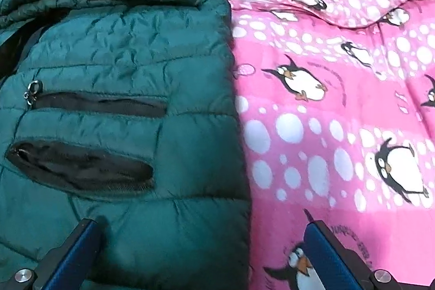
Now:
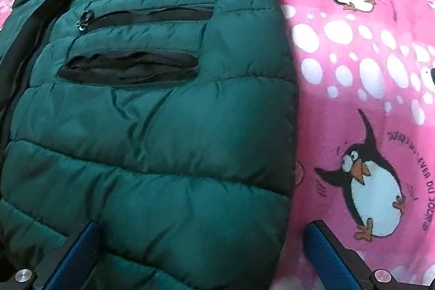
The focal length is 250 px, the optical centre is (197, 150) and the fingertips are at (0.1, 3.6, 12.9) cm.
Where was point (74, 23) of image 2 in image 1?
[21, 94]
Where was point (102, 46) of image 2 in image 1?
[52, 133]
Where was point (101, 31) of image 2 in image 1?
[50, 113]
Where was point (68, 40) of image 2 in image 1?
[15, 113]
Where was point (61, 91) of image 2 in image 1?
[12, 180]
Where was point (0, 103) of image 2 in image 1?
out of view
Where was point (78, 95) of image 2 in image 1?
[32, 192]
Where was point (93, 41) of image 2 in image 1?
[42, 123]
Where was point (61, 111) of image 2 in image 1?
[14, 204]
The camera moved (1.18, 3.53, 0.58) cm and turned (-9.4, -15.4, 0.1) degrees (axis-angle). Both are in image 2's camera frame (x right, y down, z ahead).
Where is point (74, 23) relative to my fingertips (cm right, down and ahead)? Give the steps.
Match in image 1: (21, 94)
Lens distortion: too large to triangulate
Estimated depth ≈ 17.6 cm
Right of the camera ≈ -10.6 cm
Down from the camera ≈ -10.9 cm
Offset = (right, down, depth) - fingertips = (-10.6, -10.9, 17.6) - (0.1, 3.6, 12.9) = (-10.7, -14.5, 4.7) cm
Would closing now pinch that exact spot? no
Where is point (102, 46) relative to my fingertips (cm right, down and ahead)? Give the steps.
Match in image 1: (52, 133)
Lens distortion: too large to triangulate
Estimated depth ≈ 14.8 cm
Right of the camera ≈ -6.3 cm
Down from the camera ≈ -6.9 cm
Offset = (right, down, depth) - fingertips = (-6.3, -6.9, 14.8) - (0.1, 3.6, 12.9) = (-6.4, -10.5, 1.9) cm
Would closing now pinch that exact spot? no
